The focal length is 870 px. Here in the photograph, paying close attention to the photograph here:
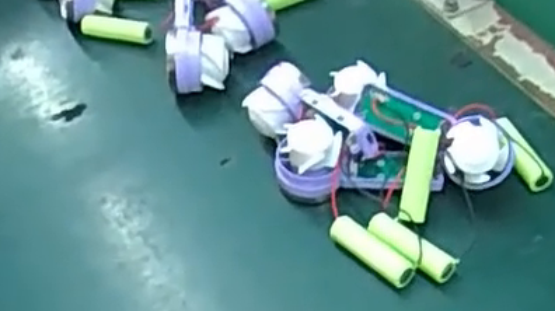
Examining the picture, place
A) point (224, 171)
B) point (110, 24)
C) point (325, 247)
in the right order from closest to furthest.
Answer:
1. point (325, 247)
2. point (224, 171)
3. point (110, 24)

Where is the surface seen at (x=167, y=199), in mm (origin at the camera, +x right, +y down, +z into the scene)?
(-65, 26, 523)

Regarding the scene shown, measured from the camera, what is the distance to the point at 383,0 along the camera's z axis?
609 millimetres

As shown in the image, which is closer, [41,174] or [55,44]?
[41,174]

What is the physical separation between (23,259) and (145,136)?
4.32 inches

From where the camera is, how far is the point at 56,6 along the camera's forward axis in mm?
687

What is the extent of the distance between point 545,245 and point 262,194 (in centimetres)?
16.3

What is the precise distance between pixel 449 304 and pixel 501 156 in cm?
8.3

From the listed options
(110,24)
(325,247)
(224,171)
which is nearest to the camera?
(325,247)

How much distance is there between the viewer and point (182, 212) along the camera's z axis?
51.6cm

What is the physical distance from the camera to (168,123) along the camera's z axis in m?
0.567

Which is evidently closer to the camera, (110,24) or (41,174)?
(41,174)

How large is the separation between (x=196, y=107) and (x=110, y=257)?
0.124 meters

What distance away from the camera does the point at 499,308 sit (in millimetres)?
424

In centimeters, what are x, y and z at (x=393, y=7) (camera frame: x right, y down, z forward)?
(8.0, -10.2, 60.2)

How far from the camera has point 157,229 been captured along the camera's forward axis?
506mm

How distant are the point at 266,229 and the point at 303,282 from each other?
0.157 ft

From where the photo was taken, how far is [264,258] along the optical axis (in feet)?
1.565

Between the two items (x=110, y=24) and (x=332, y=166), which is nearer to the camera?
(x=332, y=166)

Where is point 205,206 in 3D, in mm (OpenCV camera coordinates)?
(-42, 30, 515)

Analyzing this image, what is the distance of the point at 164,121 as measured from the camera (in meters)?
0.569

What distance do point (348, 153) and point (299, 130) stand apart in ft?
0.100

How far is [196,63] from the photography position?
0.567m
